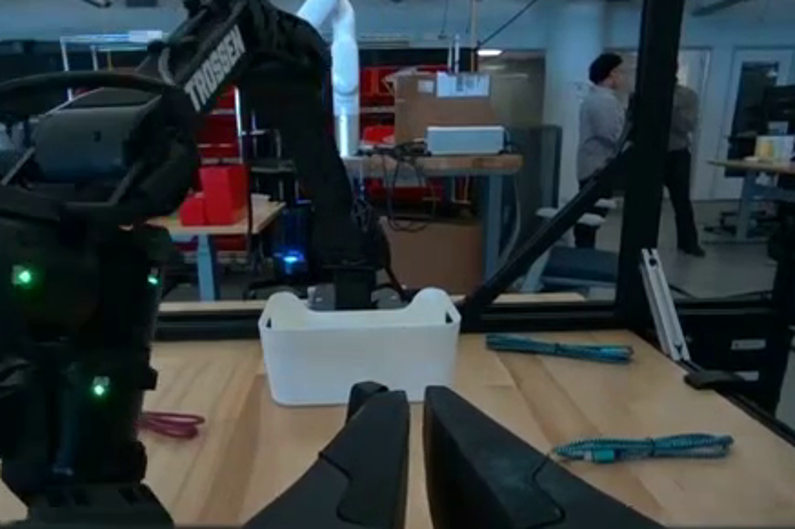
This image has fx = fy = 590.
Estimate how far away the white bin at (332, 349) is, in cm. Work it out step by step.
Actual span ≈ 18.2 cm
Edges: (263, 349), (456, 345)
Span in the image = √((456 − 263)² + (349 − 345)²) = 193 px
Depth = focal length × actual span / span in the image = 590 × 18.2 / 193 = 55.6 cm
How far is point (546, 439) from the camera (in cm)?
50.8
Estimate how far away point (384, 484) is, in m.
0.068
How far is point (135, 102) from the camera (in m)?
0.328
